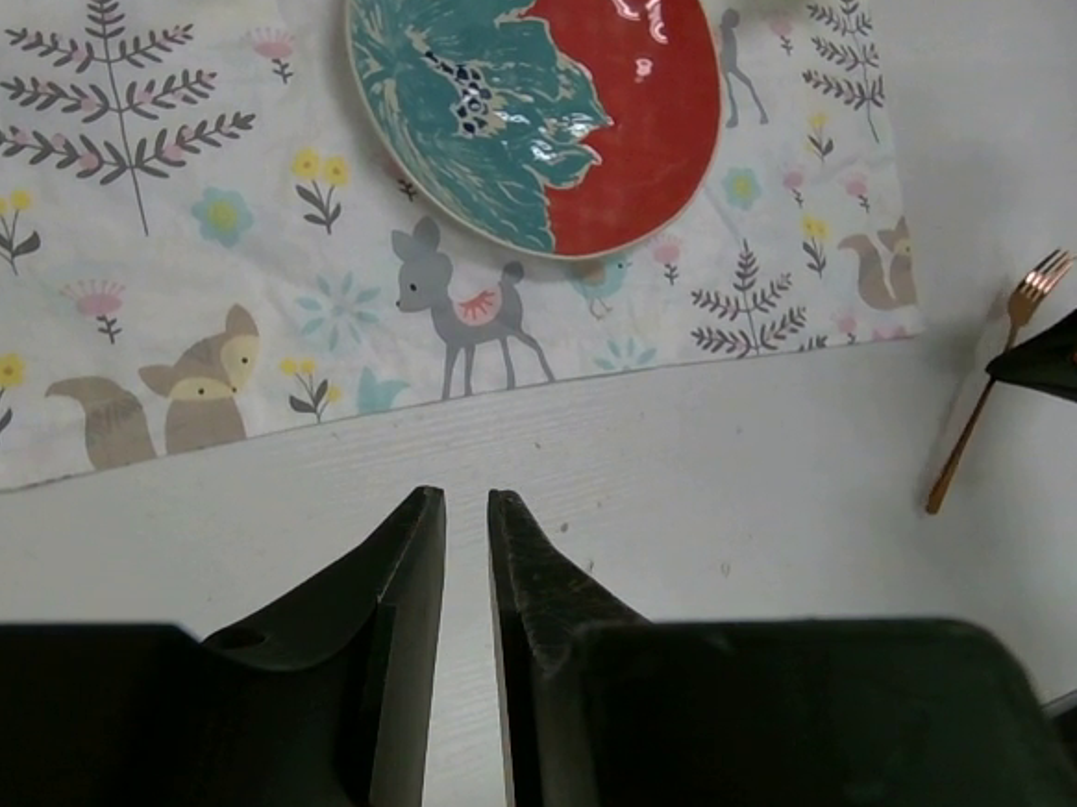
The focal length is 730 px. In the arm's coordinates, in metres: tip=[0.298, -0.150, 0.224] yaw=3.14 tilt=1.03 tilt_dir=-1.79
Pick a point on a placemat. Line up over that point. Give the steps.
Placemat: at (134, 247)
Where the gripper would land: (328, 501)
Gap right in the picture ≈ -0.089 m
Gap up in the picture ≈ 0.114 m
Picture right, in the arm's axes = (cos(yaw), sin(yaw)) = (cos(3.14), sin(3.14)) = (-1.000, 0.002)
Picture up, in the arm's axes = (-sin(yaw), cos(yaw)) = (-0.002, -1.000)
Move = gap right × picture right + gap up × picture up = -0.089 × (-1.000, 0.002) + 0.114 × (-0.002, -1.000) = (0.089, -0.114) m
Goal = tip + move = (0.298, -0.150) + (0.089, -0.114) = (0.387, -0.264) m
Length of the move = √(0.089² + (-0.114)²) = 0.145 m
Lined up to begin with (within 0.02 m)? 0.145 ≥ 0.02, so no
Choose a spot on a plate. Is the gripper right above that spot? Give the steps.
Plate: at (541, 99)
Where the gripper would land: (328, 501)
Gap right in the picture ≈ 0.108 m
Gap up in the picture ≈ 0.215 m
Picture right, in the arm's axes = (cos(yaw), sin(yaw)) = (cos(3.14), sin(3.14)) = (-1.000, 0.002)
Picture up, in the arm's axes = (-sin(yaw), cos(yaw)) = (-0.002, -1.000)
Move = gap right × picture right + gap up × picture up = 0.108 × (-1.000, 0.002) + 0.215 × (-0.002, -1.000) = (-0.108, -0.215) m
Goal = tip + move = (0.298, -0.150) + (-0.108, -0.215) = (0.190, -0.365) m
Length of the move = √((-0.108)² + (-0.215)²) = 0.241 m
Lined up (within 0.02 m)? 0.241 ≥ 0.02, so no
